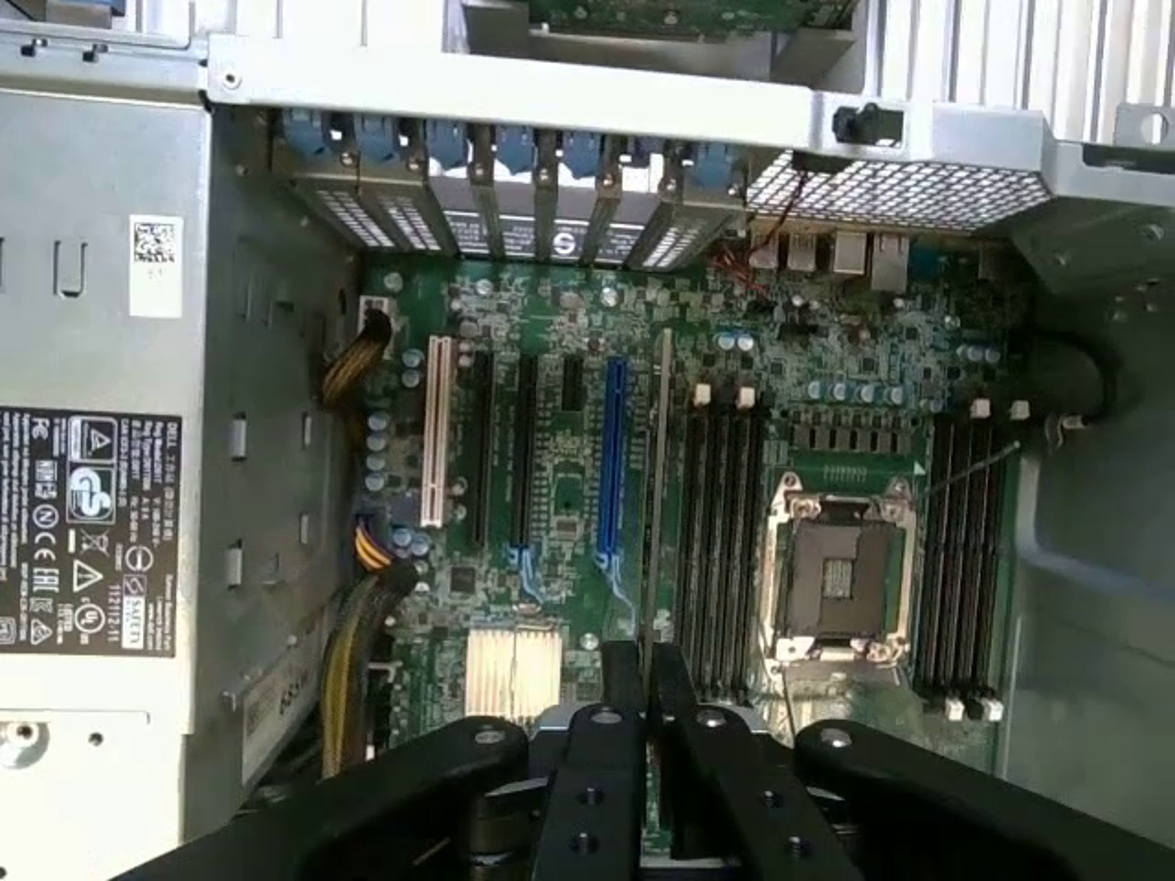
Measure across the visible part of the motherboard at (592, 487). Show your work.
True size ≈ 32.1 cm
Edges: (358, 478), (1014, 504)
Size in pixels = √((1014 − 358)² + (504 − 478)²) = 657 px
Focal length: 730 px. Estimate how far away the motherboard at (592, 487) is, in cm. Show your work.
Depth = focal length × true size / size in pixels = 730 × 32.1 / 657 = 35.7 cm
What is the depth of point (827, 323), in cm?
34.9
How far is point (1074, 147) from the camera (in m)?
0.215
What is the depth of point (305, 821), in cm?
8.0
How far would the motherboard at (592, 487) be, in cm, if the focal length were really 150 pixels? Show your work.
Depth = focal length × true size / size in pixels = 150 × 32.1 / 657 = 7.3 cm
